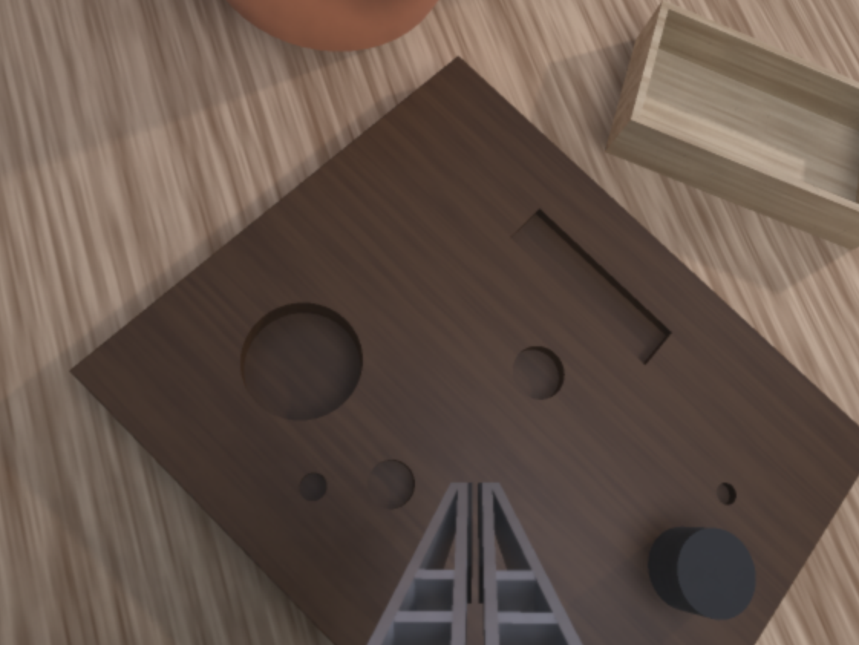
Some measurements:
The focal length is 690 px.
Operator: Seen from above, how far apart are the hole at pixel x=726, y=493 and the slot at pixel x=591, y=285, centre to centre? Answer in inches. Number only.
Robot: 2.5
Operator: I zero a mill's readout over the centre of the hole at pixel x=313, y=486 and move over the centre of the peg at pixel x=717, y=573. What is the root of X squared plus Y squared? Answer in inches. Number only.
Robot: 3.7
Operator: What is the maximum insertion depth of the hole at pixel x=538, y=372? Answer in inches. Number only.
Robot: 0.2
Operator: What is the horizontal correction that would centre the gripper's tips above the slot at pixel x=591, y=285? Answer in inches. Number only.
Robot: 2.8
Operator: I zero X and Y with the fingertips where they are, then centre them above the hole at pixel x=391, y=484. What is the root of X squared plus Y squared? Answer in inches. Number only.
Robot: 0.4
